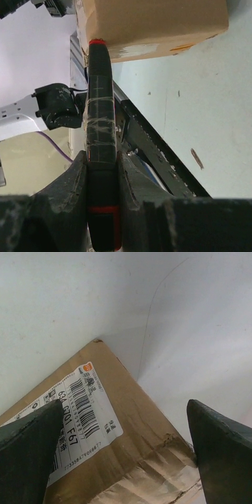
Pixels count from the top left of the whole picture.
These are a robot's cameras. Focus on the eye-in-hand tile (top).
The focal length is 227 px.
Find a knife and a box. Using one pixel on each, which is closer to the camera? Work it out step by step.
Knife: at (100, 104), depth ≈ 13.7 cm
Box: at (154, 21), depth ≈ 18.5 cm
Depths: 13.7 < 18.5
Answer: knife
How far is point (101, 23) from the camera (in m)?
0.179
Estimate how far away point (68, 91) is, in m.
0.457
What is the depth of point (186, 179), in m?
0.312
